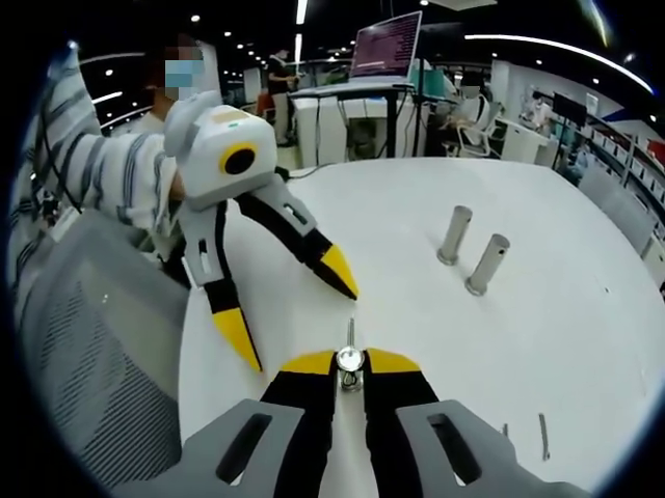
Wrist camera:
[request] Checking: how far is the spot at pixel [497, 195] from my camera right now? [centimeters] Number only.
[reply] 34.4
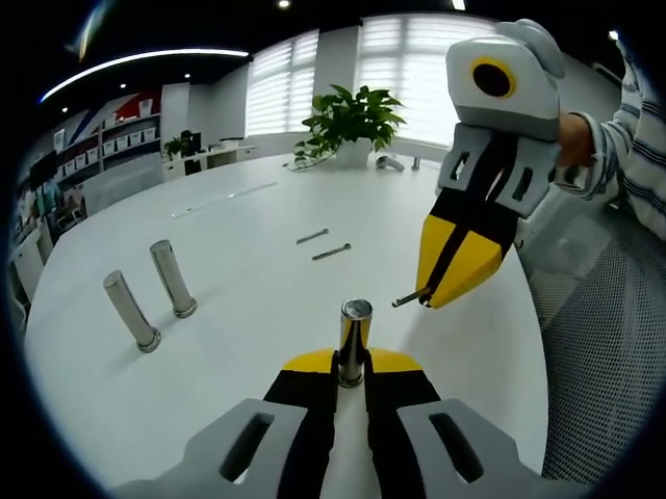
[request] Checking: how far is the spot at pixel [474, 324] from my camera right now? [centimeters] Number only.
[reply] 16.6
